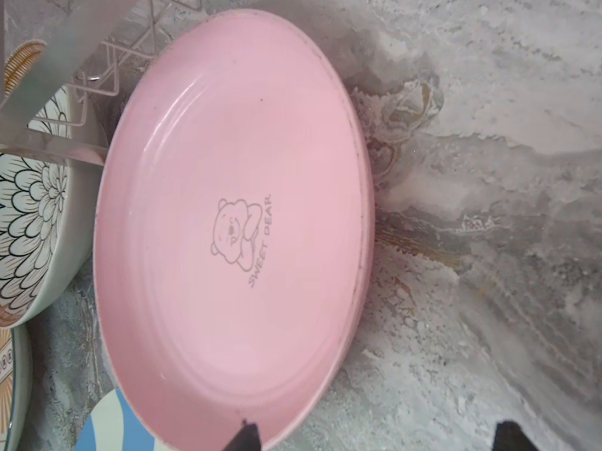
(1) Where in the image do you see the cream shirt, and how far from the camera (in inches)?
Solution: I can't see the cream shirt here.
(2) please estimate depth for the point at [353, 23]
Solution: 6.9 in
(3) Which is nearer to the camera, would you say: the point at [392, 172] or the point at [170, 212]?
Solution: the point at [392, 172]
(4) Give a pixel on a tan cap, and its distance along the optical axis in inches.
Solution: This photo doesn't show any tan cap.
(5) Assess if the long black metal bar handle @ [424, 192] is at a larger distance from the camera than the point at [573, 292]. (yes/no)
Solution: I don't see the long black metal bar handle anywhere in the frame.
